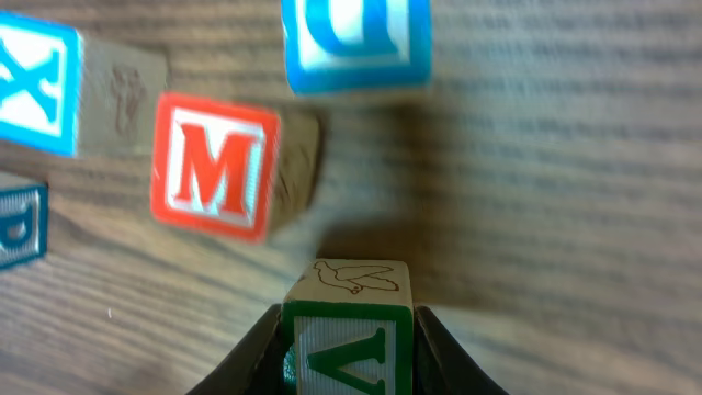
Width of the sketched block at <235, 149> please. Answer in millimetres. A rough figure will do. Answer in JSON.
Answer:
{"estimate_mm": 29}
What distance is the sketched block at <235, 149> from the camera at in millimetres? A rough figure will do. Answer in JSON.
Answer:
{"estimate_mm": 78}
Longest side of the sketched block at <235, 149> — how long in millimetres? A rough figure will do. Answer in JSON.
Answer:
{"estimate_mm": 41}
